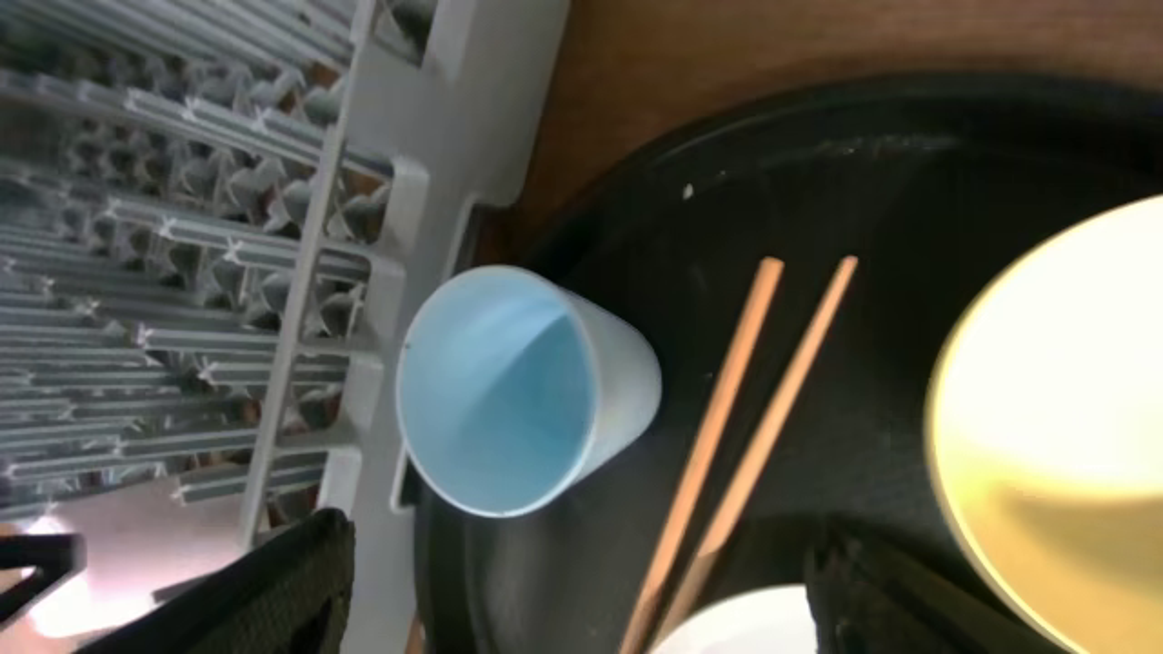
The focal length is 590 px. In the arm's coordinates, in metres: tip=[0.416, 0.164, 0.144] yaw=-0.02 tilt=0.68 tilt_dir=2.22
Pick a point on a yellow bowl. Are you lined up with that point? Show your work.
Yellow bowl: at (1043, 411)
Going straight down, the gripper lands at: (750, 448)
Gap right in the image: about 0.092 m
Gap up in the image: about 0.017 m
Image right, in the arm's axes = (cos(yaw), sin(yaw)) = (cos(-0.02), sin(-0.02)) = (1.000, -0.020)
Image up, in the arm's axes = (-sin(yaw), cos(yaw)) = (0.020, 1.000)
Move = gap right * image right + gap up * image up = 0.092 * (1.000, -0.020) + 0.017 * (0.020, 1.000) = (0.092, 0.015) m
Target = tip + move = (0.416, 0.164) + (0.092, 0.015) = (0.508, 0.179) m
Distance to move = sqrt(0.092^2 + 0.015^2) = 0.093 m
Lined up (within 0.02 m)? 0.093 >= 0.02, so no
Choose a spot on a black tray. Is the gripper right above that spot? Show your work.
Black tray: at (918, 173)
Going straight down, the gripper lands at: (750, 448)
Gap right in the image: about 0.060 m
Gap up in the image: about 0.099 m
Image right, in the arm's axes = (cos(yaw), sin(yaw)) = (cos(-0.02), sin(-0.02)) = (1.000, -0.020)
Image up, in the arm's axes = (-sin(yaw), cos(yaw)) = (0.020, 1.000)
Move = gap right * image right + gap up * image up = 0.060 * (1.000, -0.020) + 0.099 * (0.020, 1.000) = (0.062, 0.098) m
Target = tip + move = (0.416, 0.164) + (0.062, 0.098) = (0.478, 0.262) m
Distance to move = sqrt(0.062^2 + 0.098^2) = 0.116 m
Lined up (within 0.02 m)? 0.116 >= 0.02, so no
